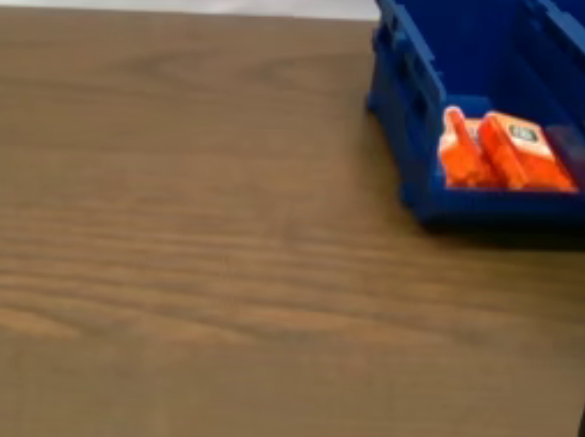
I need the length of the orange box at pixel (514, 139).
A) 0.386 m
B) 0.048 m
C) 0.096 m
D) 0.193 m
B)

